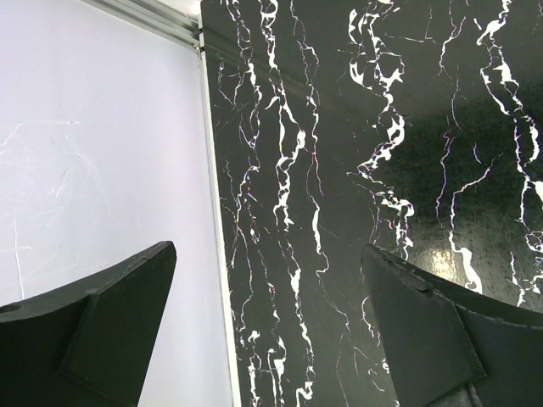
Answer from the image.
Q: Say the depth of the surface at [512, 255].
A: Approx. 257 millimeters.
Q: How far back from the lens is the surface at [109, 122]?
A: Approx. 410 millimeters.
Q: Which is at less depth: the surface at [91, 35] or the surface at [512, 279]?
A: The surface at [512, 279].
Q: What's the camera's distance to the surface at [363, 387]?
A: Approx. 333 millimeters.
